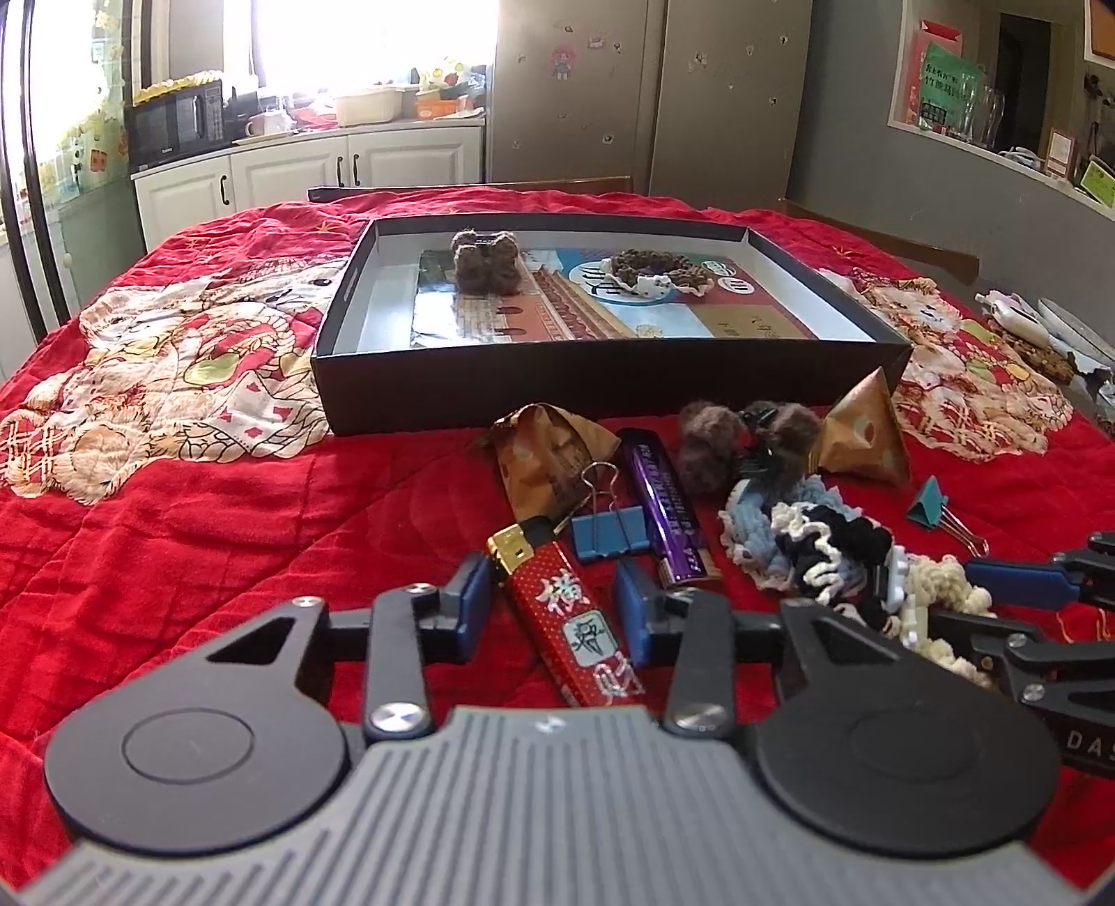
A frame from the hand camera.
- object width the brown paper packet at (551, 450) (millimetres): 45
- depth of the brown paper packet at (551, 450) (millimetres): 175
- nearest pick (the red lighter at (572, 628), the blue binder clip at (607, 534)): red lighter
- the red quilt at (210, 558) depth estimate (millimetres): 160
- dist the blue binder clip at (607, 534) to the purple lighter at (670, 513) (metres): 0.025
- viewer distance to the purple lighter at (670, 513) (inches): 7.2
